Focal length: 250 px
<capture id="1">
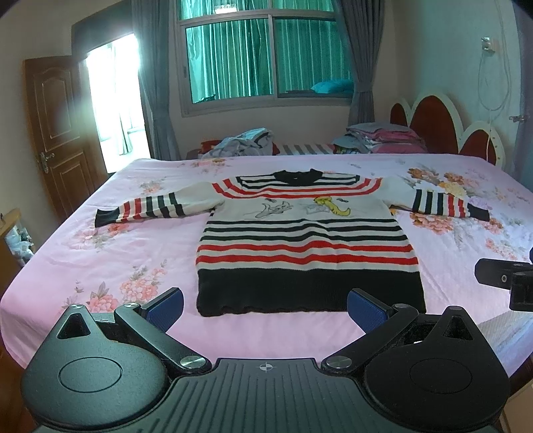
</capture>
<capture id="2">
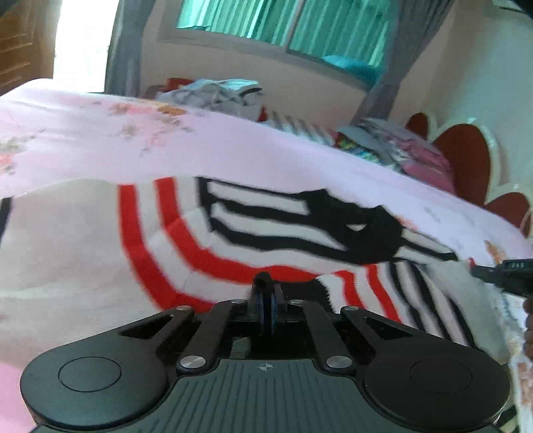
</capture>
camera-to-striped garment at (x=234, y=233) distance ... 20.4 cm.
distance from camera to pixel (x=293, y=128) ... 144.7 cm.
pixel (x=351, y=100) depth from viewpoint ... 162.6 cm.
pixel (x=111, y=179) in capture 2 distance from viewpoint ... 20.8 cm.
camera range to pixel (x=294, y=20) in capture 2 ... 127.6 cm.
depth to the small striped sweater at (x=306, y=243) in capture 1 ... 47.3 cm.
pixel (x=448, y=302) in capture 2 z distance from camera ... 22.2 cm.
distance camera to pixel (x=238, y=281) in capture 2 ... 17.1 cm.
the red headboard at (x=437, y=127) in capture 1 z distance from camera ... 141.6 cm.
